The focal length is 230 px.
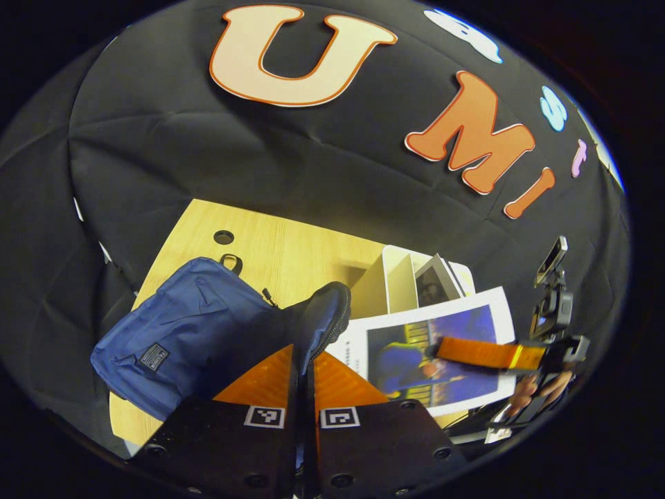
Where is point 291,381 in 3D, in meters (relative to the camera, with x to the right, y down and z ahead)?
(-0.017, 0.071, 0.087)

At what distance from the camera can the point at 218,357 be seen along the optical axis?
0.269 metres

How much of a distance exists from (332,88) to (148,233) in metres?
0.743

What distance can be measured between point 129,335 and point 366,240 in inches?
28.97

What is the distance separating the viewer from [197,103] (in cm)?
29.6

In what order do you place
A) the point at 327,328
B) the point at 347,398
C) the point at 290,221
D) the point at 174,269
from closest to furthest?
the point at 347,398 → the point at 327,328 → the point at 174,269 → the point at 290,221

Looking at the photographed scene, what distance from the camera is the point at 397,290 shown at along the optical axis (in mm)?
526

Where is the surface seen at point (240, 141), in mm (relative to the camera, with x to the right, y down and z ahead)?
(-198, -285, 419)

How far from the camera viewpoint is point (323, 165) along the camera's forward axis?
0.501m

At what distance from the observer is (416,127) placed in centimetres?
39.1

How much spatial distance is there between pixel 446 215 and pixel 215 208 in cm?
74.7

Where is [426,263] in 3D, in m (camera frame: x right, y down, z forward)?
(0.249, 0.038, 0.548)

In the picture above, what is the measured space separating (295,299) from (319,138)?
1.383 ft

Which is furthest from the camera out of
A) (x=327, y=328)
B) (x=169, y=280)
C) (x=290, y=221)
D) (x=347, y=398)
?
(x=290, y=221)

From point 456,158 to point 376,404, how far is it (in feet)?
1.950

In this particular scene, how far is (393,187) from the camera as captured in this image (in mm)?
566

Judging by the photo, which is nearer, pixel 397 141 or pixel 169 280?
pixel 169 280

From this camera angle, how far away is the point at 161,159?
39.0 centimetres

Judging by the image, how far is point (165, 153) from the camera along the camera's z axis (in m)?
0.379

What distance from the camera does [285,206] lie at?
0.634m

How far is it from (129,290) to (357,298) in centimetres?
101.3

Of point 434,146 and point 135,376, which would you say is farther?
point 434,146

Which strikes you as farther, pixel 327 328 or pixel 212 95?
pixel 212 95
